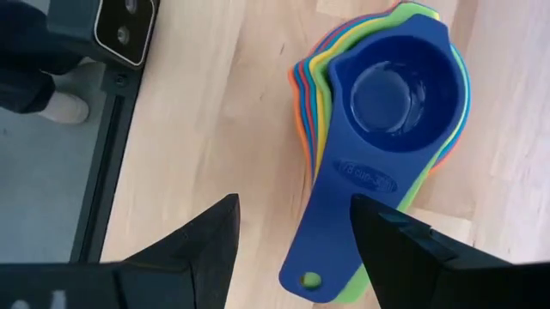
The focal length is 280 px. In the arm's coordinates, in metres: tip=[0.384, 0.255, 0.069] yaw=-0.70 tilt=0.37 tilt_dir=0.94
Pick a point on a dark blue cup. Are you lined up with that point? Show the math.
Dark blue cup: pixel (391, 86)
Spot straight below the gripper: (291, 184)
Error right in the image ≈ 0.043 m
Error up in the image ≈ 0.050 m
Image right, in the arm's axes = (cos(yaw), sin(yaw)) = (cos(-0.70), sin(-0.70)) = (0.765, -0.644)
Image up, in the arm's axes = (-sin(yaw), cos(yaw)) = (0.644, 0.765)
Move = error right * image right + error up * image up = 0.043 * (0.765, -0.644) + 0.050 * (0.644, 0.765) = (0.065, 0.011) m
Goal = tip + move = (0.384, 0.255) + (0.065, 0.011) = (0.449, 0.266) m
Distance to move = sqrt(0.065^2 + 0.011^2) = 0.066 m
Lined up (within 0.02 m)? 0.066 >= 0.02, so no
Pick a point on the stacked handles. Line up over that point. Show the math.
Stacked handles: pixel (334, 232)
Spot straight below the gripper: (291, 184)
Error right in the image ≈ 0.016 m
Error up in the image ≈ -0.014 m
Image right, in the arm's axes = (cos(yaw), sin(yaw)) = (cos(-0.70), sin(-0.70)) = (0.765, -0.644)
Image up, in the arm's axes = (-sin(yaw), cos(yaw)) = (0.644, 0.765)
Move = error right * image right + error up * image up = 0.016 * (0.765, -0.644) + (-0.014) * (0.644, 0.765) = (0.003, -0.021) m
Goal = tip + move = (0.384, 0.255) + (0.003, -0.021) = (0.387, 0.234) m
Distance to move = sqrt(0.003^2 + (-0.021)^2) = 0.021 m
Already lined up (within 0.02 m)? 0.021 >= 0.02, so no
